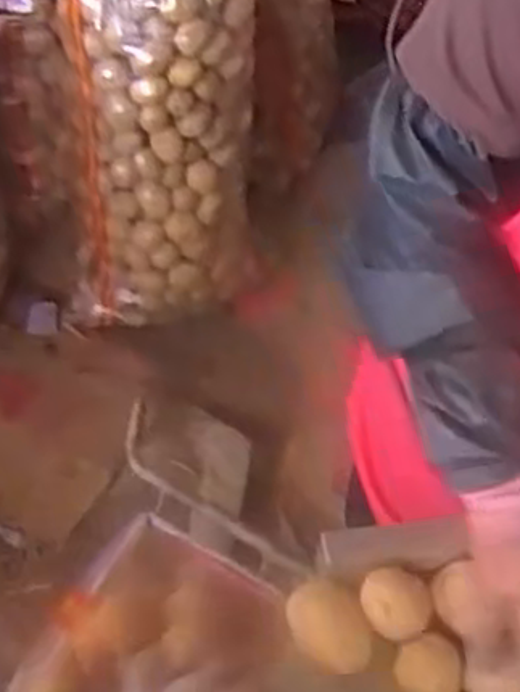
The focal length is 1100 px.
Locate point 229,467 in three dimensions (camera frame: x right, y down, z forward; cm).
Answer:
(-4.6, 18.0, 162.8)

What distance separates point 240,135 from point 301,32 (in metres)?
0.28

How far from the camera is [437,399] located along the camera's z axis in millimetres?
737

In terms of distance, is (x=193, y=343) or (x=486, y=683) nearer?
(x=486, y=683)

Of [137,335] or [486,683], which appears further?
[137,335]

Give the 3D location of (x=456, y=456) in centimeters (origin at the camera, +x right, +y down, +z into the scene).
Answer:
(13.0, 7.4, 74.2)

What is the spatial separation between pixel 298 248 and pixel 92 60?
499mm

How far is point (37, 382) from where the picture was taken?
1662 millimetres

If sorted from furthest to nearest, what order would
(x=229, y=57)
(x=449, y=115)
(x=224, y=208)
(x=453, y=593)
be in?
(x=224, y=208)
(x=229, y=57)
(x=453, y=593)
(x=449, y=115)

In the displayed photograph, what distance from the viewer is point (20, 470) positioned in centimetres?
161.2

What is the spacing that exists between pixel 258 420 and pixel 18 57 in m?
0.64

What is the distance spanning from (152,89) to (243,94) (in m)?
0.13

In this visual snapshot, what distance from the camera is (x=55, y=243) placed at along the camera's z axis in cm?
170.1

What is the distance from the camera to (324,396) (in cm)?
166.4

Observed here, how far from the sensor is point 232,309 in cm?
180.6

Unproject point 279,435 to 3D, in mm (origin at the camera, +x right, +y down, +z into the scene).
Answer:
(29, 137, 1693)

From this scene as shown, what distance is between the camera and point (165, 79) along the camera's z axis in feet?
4.62

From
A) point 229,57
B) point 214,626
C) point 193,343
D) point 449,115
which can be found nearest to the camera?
point 449,115

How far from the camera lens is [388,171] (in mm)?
697

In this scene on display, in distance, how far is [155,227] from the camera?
1.56m

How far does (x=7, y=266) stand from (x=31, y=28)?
16.29 inches

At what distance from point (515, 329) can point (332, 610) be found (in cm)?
23.1
